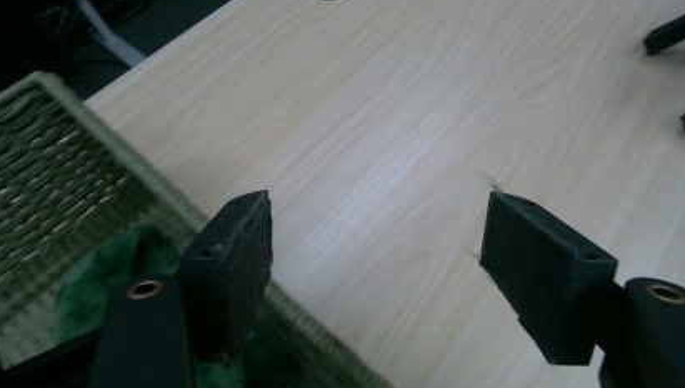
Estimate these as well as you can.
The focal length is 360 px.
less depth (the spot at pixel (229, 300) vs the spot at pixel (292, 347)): the spot at pixel (229, 300)
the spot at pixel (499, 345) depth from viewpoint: 23.7 centimeters
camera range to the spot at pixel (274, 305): 14.6 centimeters
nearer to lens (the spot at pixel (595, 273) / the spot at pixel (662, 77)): the spot at pixel (595, 273)
